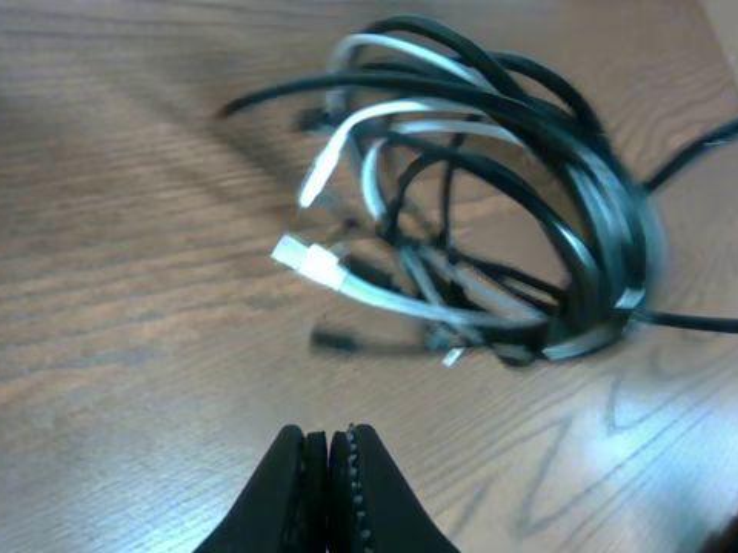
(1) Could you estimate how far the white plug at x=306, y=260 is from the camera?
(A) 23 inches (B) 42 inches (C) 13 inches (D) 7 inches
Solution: C
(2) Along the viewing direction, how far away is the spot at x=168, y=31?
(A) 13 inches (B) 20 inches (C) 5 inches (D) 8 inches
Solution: A
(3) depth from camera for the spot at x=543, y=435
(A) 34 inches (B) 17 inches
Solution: B
